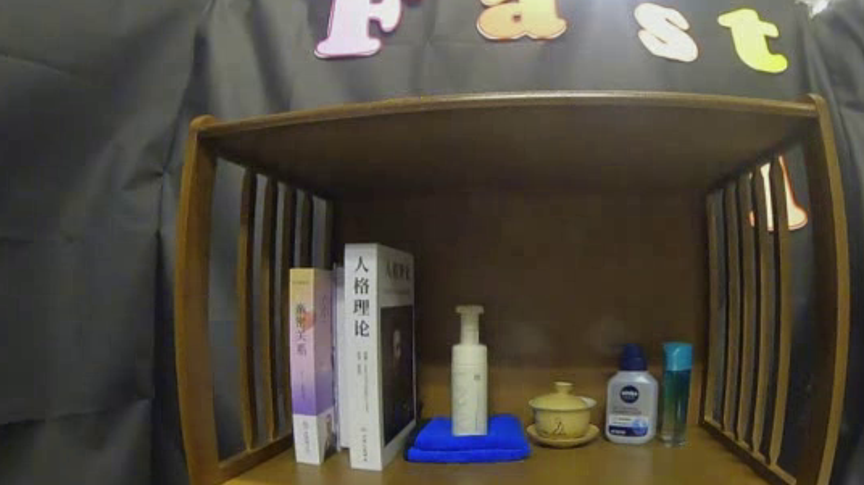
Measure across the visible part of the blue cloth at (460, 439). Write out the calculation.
True size ≈ 13.0 cm
Edges: (409, 443), (526, 436)
Apparent size = √((526 − 409)² + (443 − 436)²) = 117 px
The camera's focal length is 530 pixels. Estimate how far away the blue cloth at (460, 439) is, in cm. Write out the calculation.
Distance from the camera = focal length × true size / apparent size = 530 × 13.0 / 117 = 58.9 cm
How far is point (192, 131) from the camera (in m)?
0.411
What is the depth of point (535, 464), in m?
0.537
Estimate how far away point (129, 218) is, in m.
0.853
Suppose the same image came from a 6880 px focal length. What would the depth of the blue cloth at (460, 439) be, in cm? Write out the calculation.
Distance from the camera = focal length × true size / apparent size = 6880 × 13.0 / 117 = 764.4 cm
